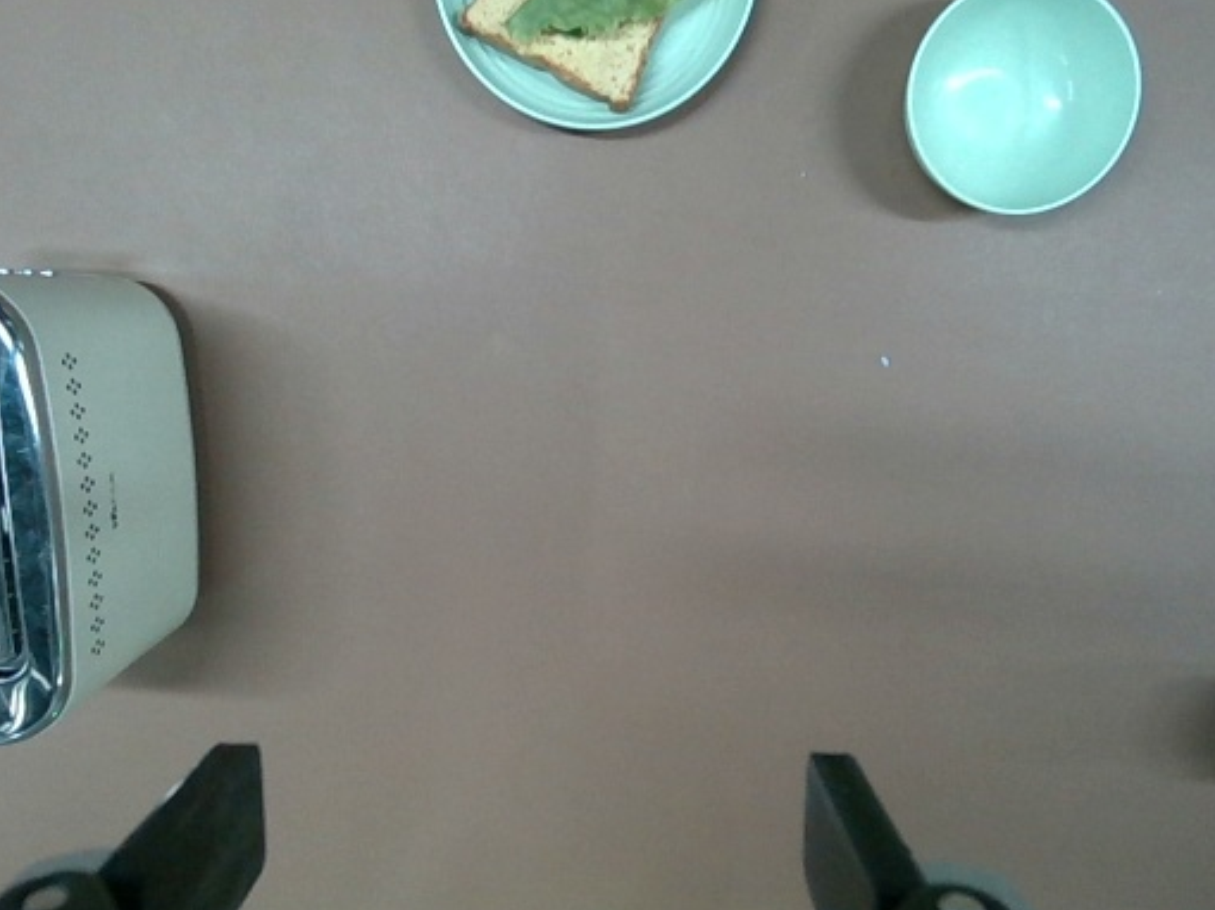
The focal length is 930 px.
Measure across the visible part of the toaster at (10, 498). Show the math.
Actual size: about 25.1 cm
Edges: (10, 270), (10, 739)
Size in pixels = 739 - 270 = 469 px
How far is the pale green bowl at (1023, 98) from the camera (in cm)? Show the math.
Actual size: about 13.1 cm
Edges: (908, 92), (1139, 92)
Size in pixels = 1139 - 908 = 231 px
Distance from the camera = focal length * actual size / size in pixels = 930 * 13.1 / 231 = 52.7 cm
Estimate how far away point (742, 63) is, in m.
0.58
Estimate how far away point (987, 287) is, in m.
0.60
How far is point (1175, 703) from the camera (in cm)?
65.0
